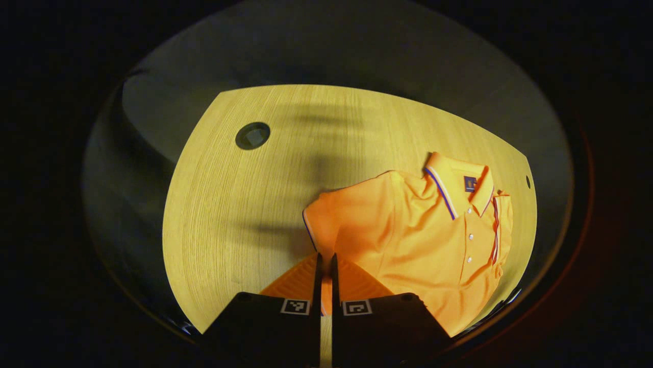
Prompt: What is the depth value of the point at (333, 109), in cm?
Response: 25.2 cm

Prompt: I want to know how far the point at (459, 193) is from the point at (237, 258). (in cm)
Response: 34.3 cm

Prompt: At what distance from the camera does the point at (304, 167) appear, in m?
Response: 0.215 m

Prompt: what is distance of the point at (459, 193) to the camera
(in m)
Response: 0.196 m

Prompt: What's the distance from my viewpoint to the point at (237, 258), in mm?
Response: 173 mm

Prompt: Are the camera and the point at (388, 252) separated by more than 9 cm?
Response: Yes

